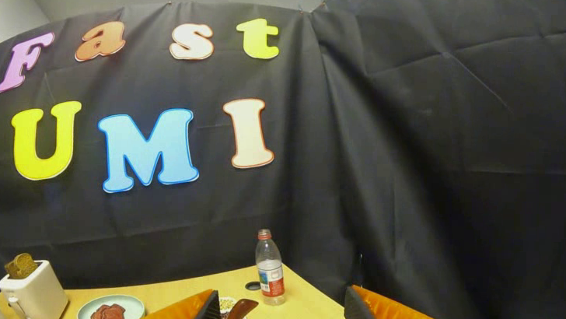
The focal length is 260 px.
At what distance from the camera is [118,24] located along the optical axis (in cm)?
78.6

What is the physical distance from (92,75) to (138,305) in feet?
3.08

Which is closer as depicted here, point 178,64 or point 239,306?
point 239,306

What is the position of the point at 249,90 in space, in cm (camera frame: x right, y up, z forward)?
(-13.5, 31.9, 97.5)

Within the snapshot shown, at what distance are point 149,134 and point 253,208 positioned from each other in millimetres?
489

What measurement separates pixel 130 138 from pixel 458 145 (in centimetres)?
103.5

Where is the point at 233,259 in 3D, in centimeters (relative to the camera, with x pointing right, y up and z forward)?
(-18.1, -40.7, 82.7)

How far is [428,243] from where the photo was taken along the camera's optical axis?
2.030ft

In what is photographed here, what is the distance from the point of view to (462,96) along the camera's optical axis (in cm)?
54.1

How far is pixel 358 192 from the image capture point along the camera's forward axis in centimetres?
81.6

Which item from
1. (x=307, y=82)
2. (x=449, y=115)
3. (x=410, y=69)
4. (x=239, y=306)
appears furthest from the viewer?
(x=307, y=82)

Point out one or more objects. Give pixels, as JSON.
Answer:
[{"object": "water bottle", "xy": [269, 278]}]

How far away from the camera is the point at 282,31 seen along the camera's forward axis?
3.591 ft

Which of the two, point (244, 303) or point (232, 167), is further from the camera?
point (232, 167)

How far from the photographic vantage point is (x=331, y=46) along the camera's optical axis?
3.367ft

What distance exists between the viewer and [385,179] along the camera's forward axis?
77.8 cm

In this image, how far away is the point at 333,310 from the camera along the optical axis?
0.45m

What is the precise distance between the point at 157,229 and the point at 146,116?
45.9cm
